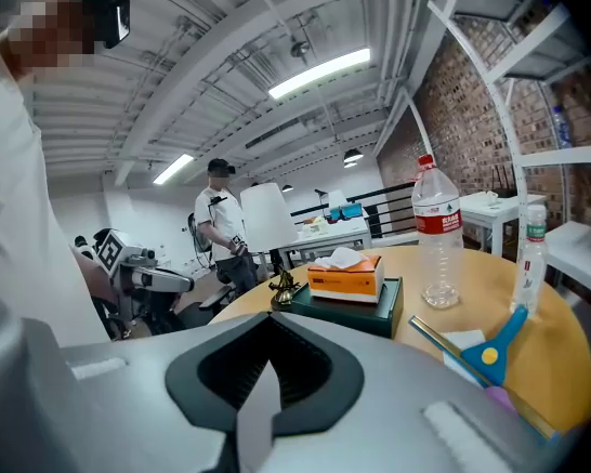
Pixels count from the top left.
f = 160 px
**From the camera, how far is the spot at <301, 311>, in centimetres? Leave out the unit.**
37.2

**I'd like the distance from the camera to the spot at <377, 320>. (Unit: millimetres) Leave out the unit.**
258

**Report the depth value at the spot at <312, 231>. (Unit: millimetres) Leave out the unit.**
1545

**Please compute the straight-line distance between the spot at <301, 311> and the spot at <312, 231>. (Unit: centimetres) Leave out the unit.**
120.4

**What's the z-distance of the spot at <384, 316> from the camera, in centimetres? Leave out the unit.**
25.5

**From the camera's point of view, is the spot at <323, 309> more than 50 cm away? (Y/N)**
N

